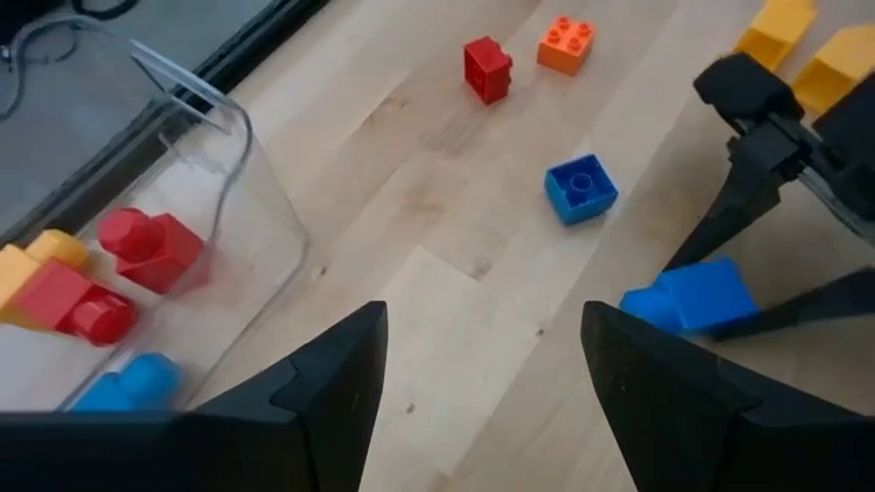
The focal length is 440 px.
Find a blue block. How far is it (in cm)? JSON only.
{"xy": [581, 190], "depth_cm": 26.4}
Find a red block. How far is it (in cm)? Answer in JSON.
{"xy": [487, 62], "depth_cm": 29.8}
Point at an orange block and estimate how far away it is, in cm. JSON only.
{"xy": [566, 41], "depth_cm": 31.6}
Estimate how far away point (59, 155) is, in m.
0.309
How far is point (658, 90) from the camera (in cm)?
31.5
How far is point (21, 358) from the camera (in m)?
0.272
